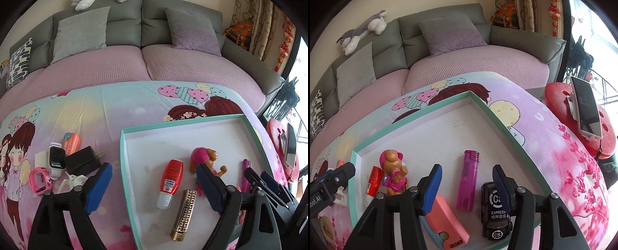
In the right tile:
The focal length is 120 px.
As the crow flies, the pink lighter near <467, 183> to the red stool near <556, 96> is 317 mm.
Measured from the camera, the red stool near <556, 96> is 243 mm away.
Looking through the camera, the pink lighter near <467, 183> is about 137 mm away.
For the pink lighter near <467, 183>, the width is 19 mm.
